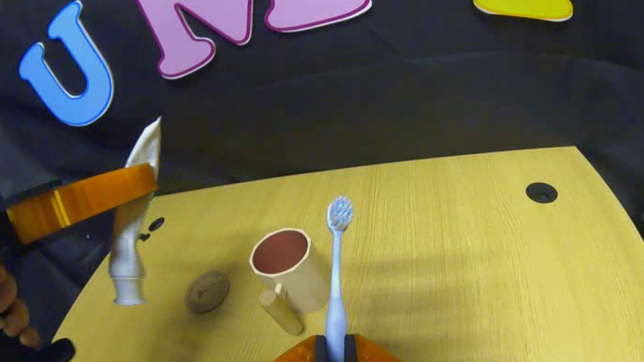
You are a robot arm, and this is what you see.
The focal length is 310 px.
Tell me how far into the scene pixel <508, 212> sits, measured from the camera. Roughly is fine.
Roughly 38 cm.
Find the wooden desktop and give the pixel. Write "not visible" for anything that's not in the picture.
<497, 282>
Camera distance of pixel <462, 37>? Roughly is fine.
It's roughly 35 cm from the lens.
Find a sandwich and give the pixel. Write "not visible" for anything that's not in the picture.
not visible
